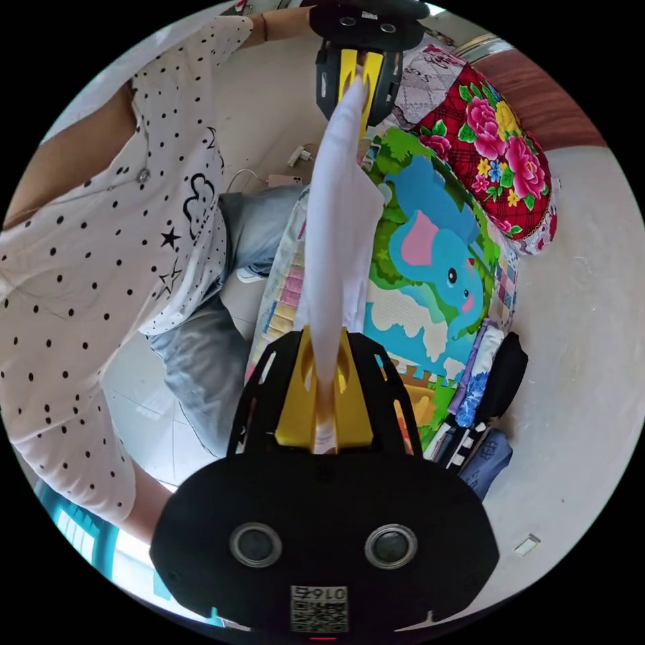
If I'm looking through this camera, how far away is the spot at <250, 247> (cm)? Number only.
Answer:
63.6
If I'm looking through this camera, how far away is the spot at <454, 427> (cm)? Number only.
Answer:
74.4
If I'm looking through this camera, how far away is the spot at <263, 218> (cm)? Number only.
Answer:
57.9
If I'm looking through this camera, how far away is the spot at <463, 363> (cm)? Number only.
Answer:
76.3
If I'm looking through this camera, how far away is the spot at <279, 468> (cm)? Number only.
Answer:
4.6
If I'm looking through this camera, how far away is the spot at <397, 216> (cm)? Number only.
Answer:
52.0
